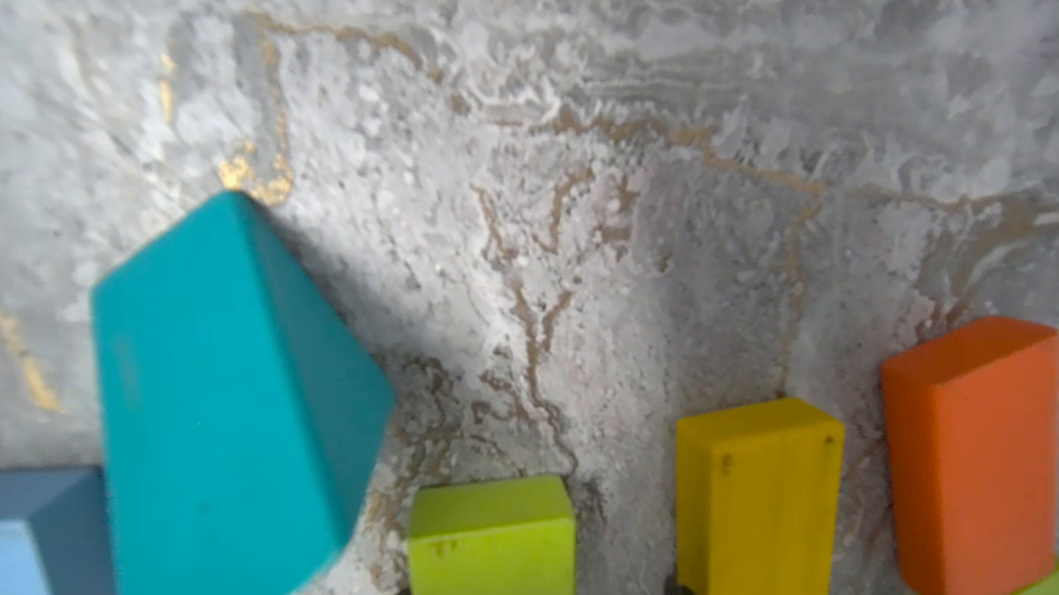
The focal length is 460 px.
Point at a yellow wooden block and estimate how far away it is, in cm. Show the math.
Position in the image: (758, 455)
Endpoints: (678, 540), (832, 540)
Apparent size = 832 - 678 = 154 px
Real size ≈ 3.2 cm
Distance from the camera = focal length × real size / apparent size = 460 × 3.2 / 154 = 9.6 cm
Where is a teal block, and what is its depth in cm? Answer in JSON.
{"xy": [247, 394], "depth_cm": 5.9}
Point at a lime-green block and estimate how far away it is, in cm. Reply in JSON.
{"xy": [491, 546], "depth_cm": 8.0}
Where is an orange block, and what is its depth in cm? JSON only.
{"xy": [970, 388], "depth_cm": 9.3}
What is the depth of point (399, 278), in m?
0.082
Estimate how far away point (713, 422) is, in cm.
9.4
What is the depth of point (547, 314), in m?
0.089
